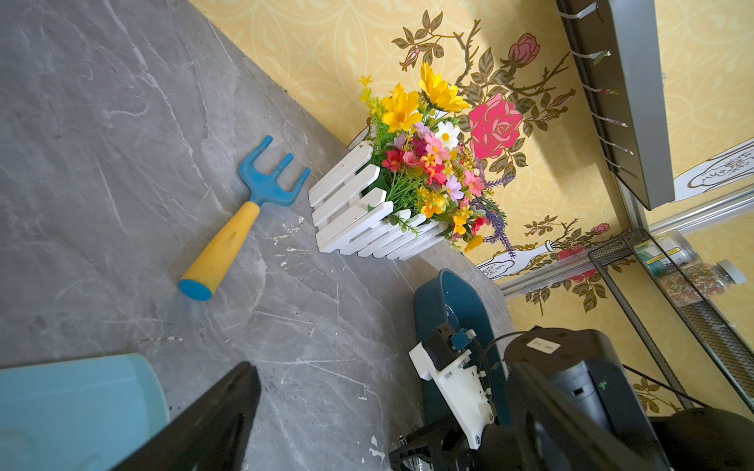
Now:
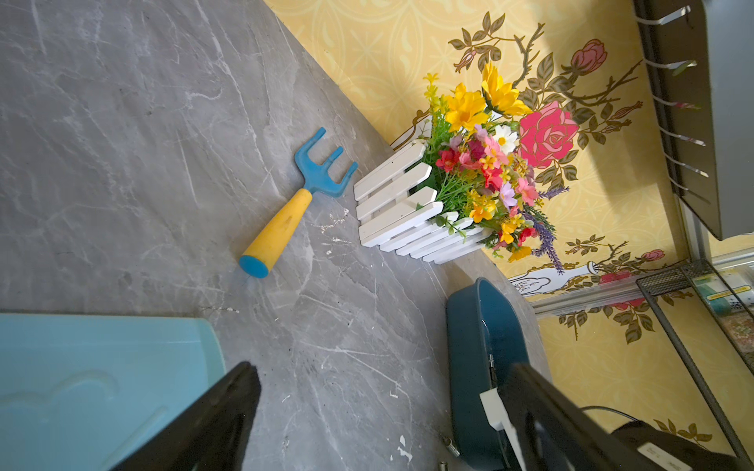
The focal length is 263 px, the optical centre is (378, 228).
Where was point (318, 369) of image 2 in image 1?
[277, 385]
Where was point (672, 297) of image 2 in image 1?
[619, 265]
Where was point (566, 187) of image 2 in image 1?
[518, 174]
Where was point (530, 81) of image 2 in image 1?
[474, 76]
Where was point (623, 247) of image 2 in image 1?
[574, 224]
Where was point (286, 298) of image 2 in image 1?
[237, 317]
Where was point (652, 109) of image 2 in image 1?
[583, 96]
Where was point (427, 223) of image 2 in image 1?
[381, 223]
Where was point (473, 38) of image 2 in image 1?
[415, 36]
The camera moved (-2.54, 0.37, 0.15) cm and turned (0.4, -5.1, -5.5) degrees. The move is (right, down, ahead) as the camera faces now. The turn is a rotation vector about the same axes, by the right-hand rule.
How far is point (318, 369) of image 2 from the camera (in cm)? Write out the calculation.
In image 1: (277, 385)
Lens distortion: small, but non-square pixels can throw off triangulation
Estimated depth ≈ 23.6 cm
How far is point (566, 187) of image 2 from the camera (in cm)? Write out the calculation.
In image 1: (518, 174)
Lens distortion: small
With the camera's turn undone = (518, 174) rotated by (-0.4, 5.1, 5.5) degrees = (554, 189)
Disparity in x = 554 − 566 = -12 px
Pixels from centre = 554 − 378 = 176 px
Depth = (focal length × move right − pixels from centre × move ahead) / disparity = (263 × (-2.54) − 176 × 0.15) / (-12) = (-668.02 − 26.4) / (-12) = -694.42 / (-12) = 57.9 cm
